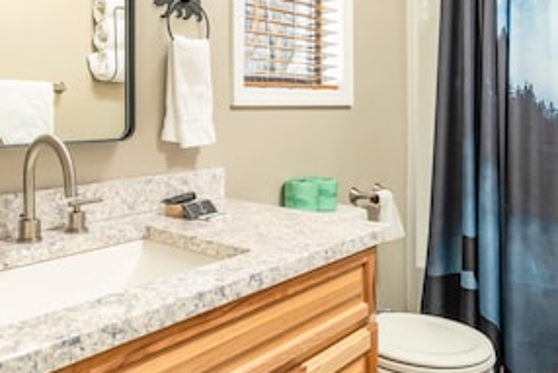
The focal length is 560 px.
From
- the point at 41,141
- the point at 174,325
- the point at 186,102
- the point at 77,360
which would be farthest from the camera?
the point at 186,102

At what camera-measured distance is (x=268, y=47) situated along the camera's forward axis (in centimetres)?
179

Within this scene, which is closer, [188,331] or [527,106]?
[188,331]

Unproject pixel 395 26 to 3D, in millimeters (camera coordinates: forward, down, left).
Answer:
(2387, -711, -509)

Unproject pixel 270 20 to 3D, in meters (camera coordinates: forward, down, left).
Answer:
(1.78, -0.55, 0.03)

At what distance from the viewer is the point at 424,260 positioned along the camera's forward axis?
269 centimetres

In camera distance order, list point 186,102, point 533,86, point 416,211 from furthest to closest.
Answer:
1. point 416,211
2. point 533,86
3. point 186,102

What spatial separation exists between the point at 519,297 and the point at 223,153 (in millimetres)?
1342

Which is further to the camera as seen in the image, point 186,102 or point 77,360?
point 186,102

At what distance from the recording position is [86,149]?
1.29m

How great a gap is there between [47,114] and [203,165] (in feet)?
1.63

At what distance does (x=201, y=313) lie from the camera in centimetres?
86

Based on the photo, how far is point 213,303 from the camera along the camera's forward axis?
865 mm

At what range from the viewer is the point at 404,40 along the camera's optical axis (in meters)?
2.47

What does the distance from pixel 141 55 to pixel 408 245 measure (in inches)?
65.3

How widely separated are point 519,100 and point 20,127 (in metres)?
1.78

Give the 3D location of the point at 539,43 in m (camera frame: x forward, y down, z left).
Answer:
(2.07, -0.54, -0.98)

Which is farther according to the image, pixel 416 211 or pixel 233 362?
pixel 416 211

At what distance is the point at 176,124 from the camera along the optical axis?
143cm

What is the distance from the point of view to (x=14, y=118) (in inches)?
44.7

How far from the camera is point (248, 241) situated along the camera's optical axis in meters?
1.14

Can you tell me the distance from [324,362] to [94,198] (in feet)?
2.03

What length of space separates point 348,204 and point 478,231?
0.56 m
